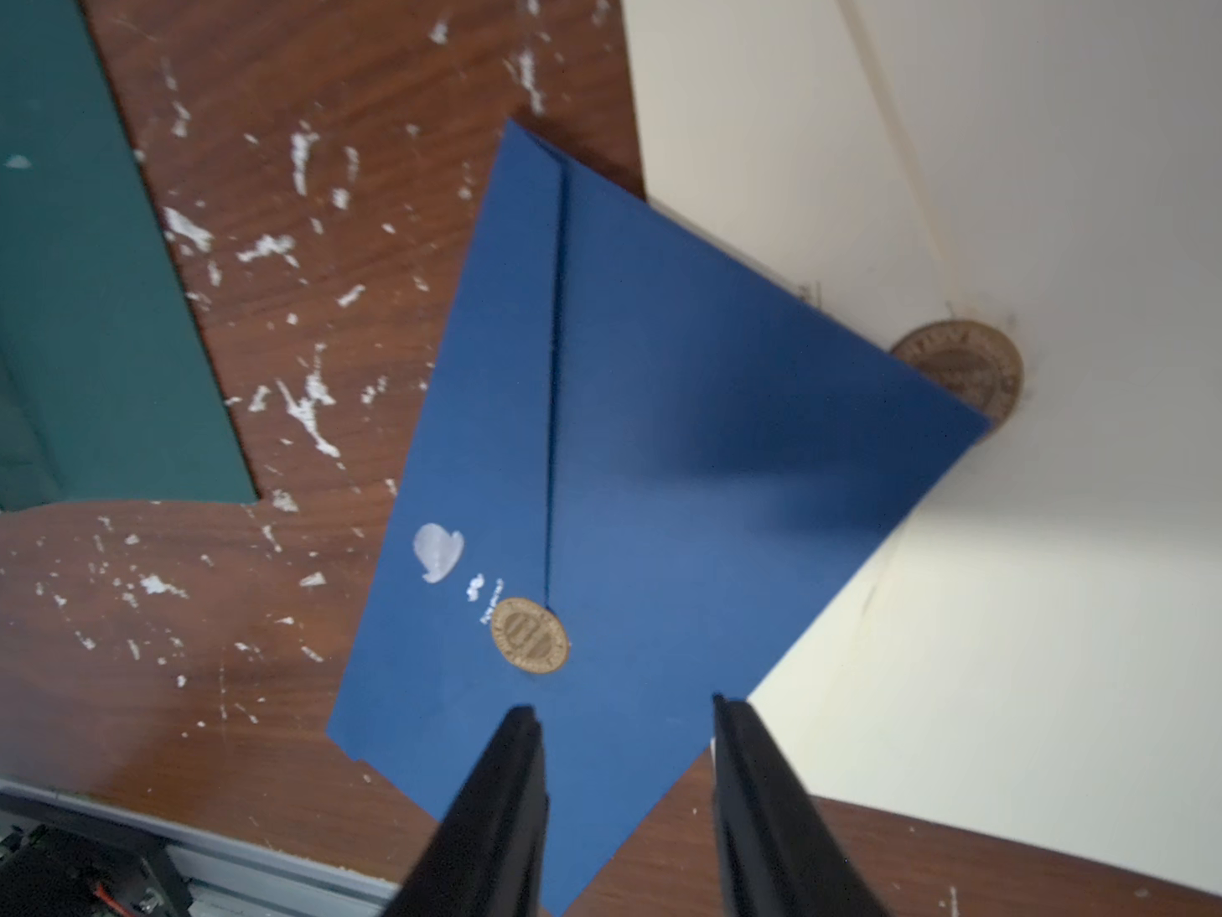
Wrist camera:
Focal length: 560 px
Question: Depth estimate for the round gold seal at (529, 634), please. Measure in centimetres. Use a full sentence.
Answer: The distance between the lens and the round gold seal at (529, 634) is 16.5 centimetres.

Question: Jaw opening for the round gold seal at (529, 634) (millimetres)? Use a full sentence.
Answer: The round gold seal at (529, 634) measures 25 millimetres across.

